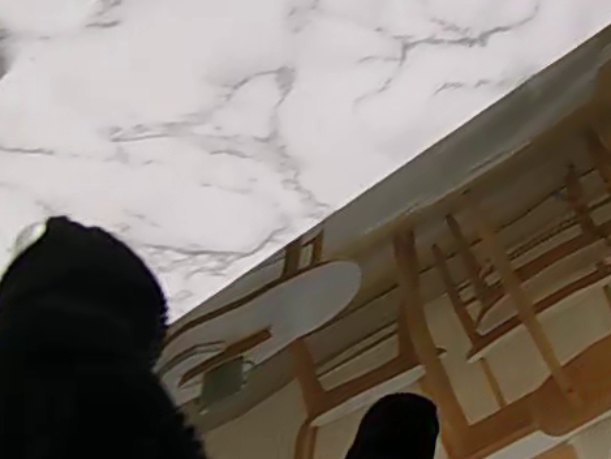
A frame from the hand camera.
Operator: What's the depth of point column 607, row 264 in this frame (cm)? Reply in plain English.
Robot: It's roughly 55.9 centimeters from the lens.
Operator: What's the depth of point column 500, row 33 in this frame (cm)? Reply in plain English.
Robot: It's roughly 32.6 centimeters from the lens.
Operator: What's the depth of point column 318, row 0 in this frame (cm)? Reply in plain English.
Robot: It's roughly 29.2 centimeters from the lens.
Operator: What's the depth of point column 607, row 175 in this frame (cm)? Reply in plain English.
Robot: It's roughly 63.3 centimeters from the lens.
